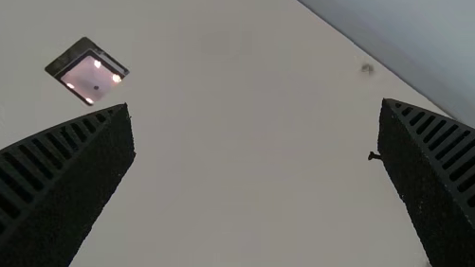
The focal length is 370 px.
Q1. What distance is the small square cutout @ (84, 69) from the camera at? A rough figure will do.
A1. 37 centimetres

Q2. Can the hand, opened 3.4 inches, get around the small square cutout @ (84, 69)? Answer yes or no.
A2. yes

